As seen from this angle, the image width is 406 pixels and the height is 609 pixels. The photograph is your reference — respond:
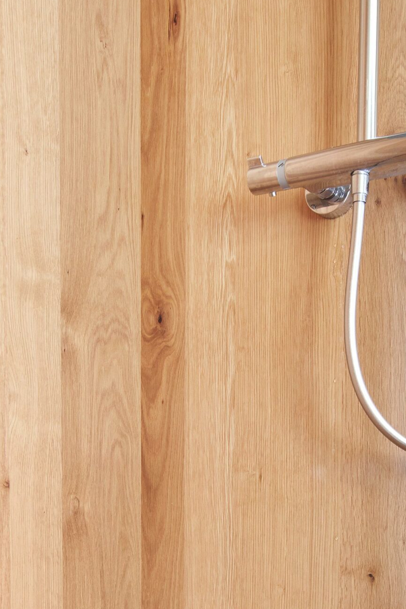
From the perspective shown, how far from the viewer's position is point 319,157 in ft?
3.01

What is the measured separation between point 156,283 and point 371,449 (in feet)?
1.31

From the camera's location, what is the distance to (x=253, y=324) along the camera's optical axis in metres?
1.06

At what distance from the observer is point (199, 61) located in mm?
1156

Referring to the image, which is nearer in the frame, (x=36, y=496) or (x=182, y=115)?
(x=36, y=496)

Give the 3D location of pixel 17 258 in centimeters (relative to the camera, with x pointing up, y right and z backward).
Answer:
(5, -22, -99)

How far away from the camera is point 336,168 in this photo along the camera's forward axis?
35.5 inches

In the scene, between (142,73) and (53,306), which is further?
(142,73)

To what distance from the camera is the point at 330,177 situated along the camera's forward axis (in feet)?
3.03

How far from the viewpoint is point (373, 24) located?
920 millimetres

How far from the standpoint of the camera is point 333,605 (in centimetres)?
94

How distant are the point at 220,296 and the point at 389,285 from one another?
0.79ft

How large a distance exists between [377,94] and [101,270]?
41cm

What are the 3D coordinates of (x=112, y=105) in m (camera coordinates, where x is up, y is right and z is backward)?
(0.26, -0.12, -1.16)

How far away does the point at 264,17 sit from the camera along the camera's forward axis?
1096mm

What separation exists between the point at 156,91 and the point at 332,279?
0.40 m

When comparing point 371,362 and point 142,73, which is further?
point 142,73

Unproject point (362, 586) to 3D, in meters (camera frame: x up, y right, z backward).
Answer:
(-0.33, 0.19, -0.92)

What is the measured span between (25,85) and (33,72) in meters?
0.02

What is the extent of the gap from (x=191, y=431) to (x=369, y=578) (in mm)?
315

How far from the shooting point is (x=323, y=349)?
1.00m
